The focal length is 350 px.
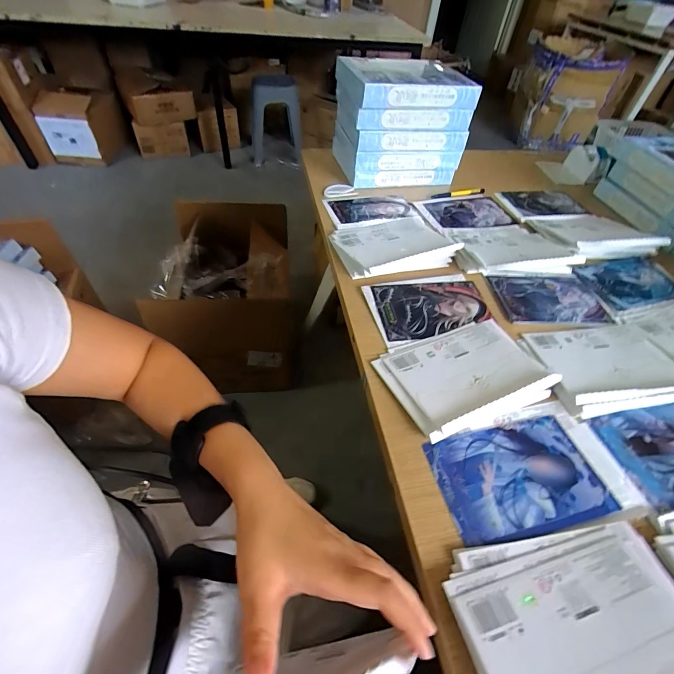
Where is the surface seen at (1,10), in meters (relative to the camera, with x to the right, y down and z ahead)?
(-1.652, -1.607, 1.735)

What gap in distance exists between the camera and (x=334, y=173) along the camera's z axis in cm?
81.7

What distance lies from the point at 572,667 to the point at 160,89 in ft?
9.39

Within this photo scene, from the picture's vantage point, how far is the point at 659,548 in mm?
325

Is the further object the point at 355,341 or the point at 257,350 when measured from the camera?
the point at 257,350

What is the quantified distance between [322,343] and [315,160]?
0.64 m

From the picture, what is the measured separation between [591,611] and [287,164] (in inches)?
104.69

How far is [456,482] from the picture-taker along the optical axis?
358 millimetres

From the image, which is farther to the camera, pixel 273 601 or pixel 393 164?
pixel 393 164

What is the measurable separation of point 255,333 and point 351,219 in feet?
1.64

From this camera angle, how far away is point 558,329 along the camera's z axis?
522mm

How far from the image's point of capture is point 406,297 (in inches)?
21.06

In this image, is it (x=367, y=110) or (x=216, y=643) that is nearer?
(x=216, y=643)

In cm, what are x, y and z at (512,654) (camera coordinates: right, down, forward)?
(12.8, 23.3, 25.8)

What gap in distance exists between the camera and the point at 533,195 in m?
0.82

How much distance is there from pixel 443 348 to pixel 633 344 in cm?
27.9

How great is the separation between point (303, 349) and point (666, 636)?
3.607ft

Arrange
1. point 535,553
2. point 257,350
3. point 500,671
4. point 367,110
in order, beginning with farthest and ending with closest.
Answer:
point 257,350 > point 367,110 > point 535,553 > point 500,671

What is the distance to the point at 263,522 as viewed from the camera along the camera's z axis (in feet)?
0.77

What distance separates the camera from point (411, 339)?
0.48 metres

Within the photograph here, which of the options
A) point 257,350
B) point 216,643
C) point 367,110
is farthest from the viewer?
point 257,350

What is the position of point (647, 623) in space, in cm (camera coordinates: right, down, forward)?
(24.2, 22.3, 27.4)

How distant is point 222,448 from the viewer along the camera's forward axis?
0.904ft
